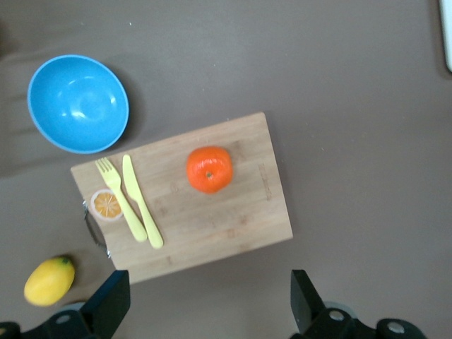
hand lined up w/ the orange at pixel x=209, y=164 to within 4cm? no
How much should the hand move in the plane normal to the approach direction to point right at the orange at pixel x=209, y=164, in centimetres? left: 1.8, up: 5.3
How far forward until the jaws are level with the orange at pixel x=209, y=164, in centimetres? 24.2
